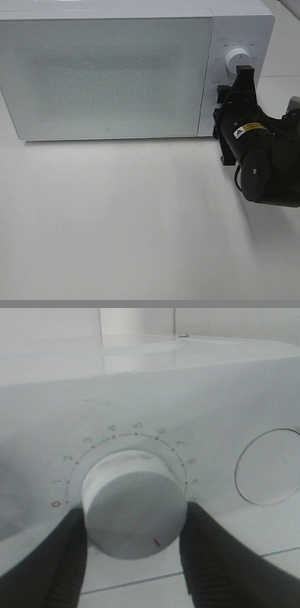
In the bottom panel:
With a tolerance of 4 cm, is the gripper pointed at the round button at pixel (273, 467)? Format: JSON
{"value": false}
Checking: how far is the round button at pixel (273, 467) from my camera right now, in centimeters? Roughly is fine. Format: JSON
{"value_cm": 13}
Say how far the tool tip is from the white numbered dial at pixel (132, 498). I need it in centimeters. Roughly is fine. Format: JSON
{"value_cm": 2}
